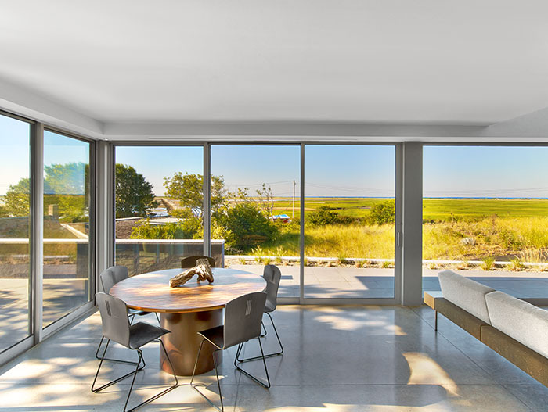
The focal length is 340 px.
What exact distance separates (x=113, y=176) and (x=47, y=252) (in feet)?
5.43

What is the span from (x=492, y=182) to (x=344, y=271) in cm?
275

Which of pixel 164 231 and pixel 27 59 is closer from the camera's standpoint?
pixel 27 59

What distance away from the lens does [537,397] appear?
281 cm

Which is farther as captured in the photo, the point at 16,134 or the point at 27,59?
the point at 16,134

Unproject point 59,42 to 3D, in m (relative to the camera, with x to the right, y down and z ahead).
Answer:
(-1.41, -1.07, 2.25)

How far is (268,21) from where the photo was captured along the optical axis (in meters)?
1.97

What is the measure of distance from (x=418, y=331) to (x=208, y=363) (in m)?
2.60

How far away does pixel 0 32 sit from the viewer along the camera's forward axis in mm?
2090

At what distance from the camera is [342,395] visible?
9.30 ft

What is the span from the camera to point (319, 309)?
517cm

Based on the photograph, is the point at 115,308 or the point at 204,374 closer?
the point at 115,308

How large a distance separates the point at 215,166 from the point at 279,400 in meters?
3.57

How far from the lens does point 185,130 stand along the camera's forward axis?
4891mm

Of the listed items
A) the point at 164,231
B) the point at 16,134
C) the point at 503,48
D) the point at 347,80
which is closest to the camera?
the point at 503,48

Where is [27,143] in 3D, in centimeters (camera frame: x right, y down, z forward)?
(-271, -69, 379)

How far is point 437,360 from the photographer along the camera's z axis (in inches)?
135

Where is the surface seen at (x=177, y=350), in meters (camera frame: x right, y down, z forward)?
(-0.88, 1.32, 3.14)

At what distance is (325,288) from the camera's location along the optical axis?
17.9 feet

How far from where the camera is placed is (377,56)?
247cm

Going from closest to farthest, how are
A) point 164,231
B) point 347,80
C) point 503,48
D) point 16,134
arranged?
point 503,48 → point 347,80 → point 16,134 → point 164,231

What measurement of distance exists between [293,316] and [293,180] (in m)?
2.05

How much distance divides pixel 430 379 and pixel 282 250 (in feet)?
9.32
